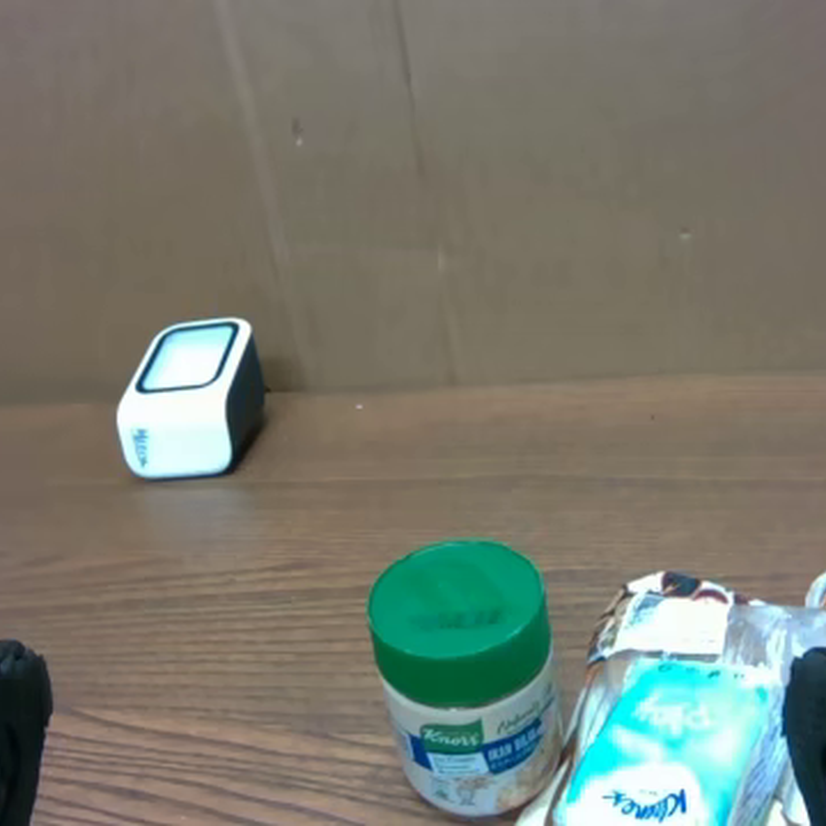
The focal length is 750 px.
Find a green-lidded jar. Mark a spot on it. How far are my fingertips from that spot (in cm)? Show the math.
Where the fingertips would meet: at (430, 683), depth ≈ 9.5 cm
Green-lidded jar: at (462, 673), depth ≈ 24.3 cm
Forward = object depth - fingertip depth = 24.3 - 9.5 = 14.8 cm
Right of the fingertips ≈ 1.0 cm
Down from the fingertips ≈ 5.1 cm
Straight-line distance = sqrt(forward^2 + right^2 + down^2) = sqrt(14.8^2 + 1.0^2 + 5.1^2) = 15.7 cm
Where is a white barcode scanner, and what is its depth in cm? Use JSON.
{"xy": [193, 395], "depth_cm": 55.9}
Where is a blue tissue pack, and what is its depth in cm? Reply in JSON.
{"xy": [668, 739], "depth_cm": 22.2}
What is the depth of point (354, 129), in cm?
58.9
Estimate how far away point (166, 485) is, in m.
0.571
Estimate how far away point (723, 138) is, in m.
0.528
